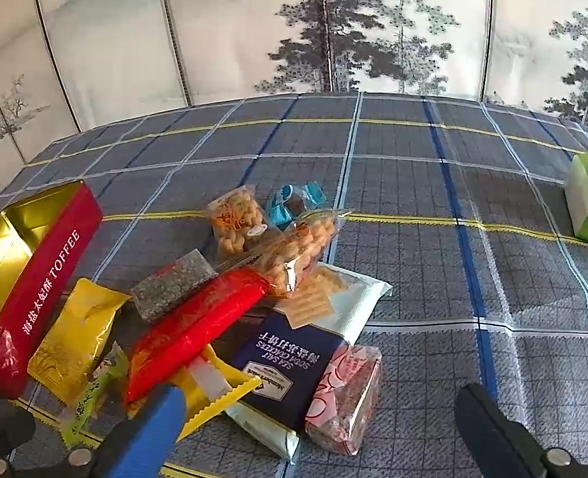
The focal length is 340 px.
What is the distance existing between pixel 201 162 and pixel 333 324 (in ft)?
0.947

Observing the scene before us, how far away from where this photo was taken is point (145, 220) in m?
0.322

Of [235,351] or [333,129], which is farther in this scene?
[333,129]

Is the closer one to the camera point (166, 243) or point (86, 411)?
point (86, 411)

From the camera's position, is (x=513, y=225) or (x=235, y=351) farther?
(x=513, y=225)

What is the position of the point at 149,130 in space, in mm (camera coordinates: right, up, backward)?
(-253, 195, -538)

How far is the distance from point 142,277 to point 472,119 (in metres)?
0.468

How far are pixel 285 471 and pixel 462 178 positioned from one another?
30.3cm

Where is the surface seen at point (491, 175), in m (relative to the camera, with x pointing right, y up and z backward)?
(0.207, 0.074, -0.315)

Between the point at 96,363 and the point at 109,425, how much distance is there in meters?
0.049

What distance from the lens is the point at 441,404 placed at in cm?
15.3

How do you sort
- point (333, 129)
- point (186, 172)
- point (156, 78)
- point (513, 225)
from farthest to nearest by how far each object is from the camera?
point (156, 78) > point (333, 129) > point (186, 172) > point (513, 225)

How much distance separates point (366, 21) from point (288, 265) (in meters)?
0.890

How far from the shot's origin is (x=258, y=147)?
1.333 ft

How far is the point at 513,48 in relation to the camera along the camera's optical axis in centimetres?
76.6

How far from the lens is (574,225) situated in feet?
0.788

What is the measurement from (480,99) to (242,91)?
76.5cm

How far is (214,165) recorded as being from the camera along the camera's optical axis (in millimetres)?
386

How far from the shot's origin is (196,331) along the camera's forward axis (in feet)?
0.550

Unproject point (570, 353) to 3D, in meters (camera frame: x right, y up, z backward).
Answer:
(0.177, -0.067, -0.155)

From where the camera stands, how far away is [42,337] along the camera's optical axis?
0.736ft

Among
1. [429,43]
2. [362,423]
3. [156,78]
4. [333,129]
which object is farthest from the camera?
[156,78]

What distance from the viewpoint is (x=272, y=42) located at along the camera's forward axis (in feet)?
2.909
